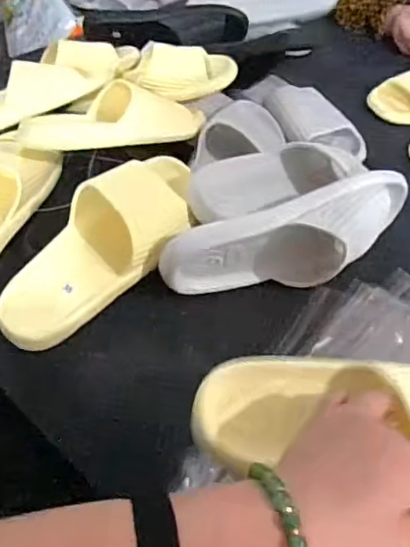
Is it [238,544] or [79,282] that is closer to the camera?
[238,544]

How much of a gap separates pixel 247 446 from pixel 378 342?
190 millimetres

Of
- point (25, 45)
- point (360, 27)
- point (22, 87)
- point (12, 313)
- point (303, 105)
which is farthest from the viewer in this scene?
point (360, 27)

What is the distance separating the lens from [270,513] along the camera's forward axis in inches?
12.03

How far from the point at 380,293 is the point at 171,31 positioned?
1.810ft

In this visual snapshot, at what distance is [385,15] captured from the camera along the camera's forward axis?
1.011 m

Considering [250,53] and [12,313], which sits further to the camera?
[250,53]

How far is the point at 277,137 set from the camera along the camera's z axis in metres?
0.726

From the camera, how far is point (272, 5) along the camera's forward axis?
0.973 meters

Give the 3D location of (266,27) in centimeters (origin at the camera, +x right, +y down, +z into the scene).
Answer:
(11.1, -44.4, 97.1)

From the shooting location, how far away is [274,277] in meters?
0.580

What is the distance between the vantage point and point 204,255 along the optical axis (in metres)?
0.525

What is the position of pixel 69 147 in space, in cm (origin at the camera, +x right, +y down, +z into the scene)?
(-15.4, -14.4, 60.8)

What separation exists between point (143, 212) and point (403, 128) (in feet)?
1.613

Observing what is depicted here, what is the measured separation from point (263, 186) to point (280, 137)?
146 mm

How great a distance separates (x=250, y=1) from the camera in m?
0.987

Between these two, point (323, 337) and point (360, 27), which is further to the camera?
point (360, 27)

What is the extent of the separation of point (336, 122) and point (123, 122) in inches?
12.28

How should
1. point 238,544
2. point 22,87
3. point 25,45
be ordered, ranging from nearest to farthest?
point 238,544 → point 22,87 → point 25,45

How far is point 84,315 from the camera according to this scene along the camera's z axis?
519 millimetres

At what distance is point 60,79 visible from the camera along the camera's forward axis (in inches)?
25.99

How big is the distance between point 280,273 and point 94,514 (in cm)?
32.4

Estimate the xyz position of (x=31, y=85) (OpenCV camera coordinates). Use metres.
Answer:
(-0.212, -0.231, 0.646)
